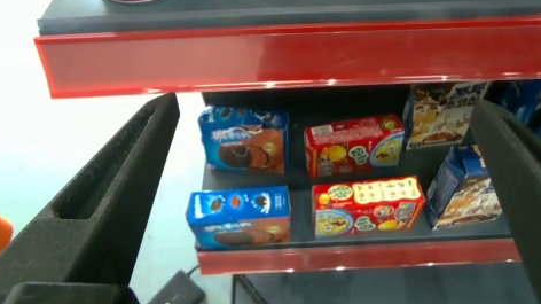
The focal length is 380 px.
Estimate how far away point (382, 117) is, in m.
0.595
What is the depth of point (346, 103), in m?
0.649
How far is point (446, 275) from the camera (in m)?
0.911
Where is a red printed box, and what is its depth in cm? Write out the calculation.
Pixel: (354, 145)
Endpoints: (306, 152), (402, 138)
Size in the image = sqrt((402 - 306)**2 + (152 - 138)**2) = 97 px
Actual size ~ 15.2 cm
Depth = focal length * actual size / size in the image = 380 * 15.2 / 97 = 59.5 cm
